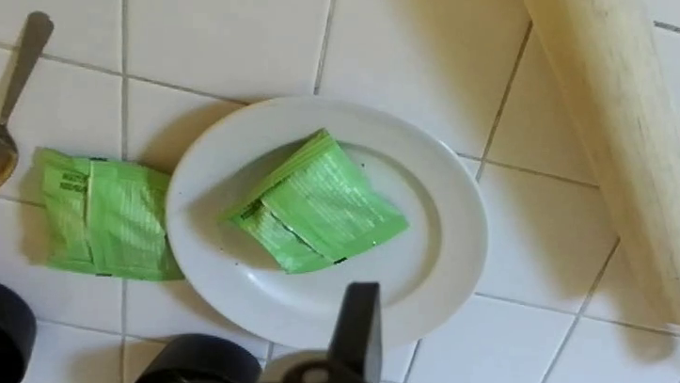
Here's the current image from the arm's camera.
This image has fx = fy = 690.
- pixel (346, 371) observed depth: 5 inches
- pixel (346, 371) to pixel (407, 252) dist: 14 inches
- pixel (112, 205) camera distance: 18 inches
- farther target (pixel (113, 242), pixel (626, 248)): pixel (113, 242)
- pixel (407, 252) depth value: 19 inches
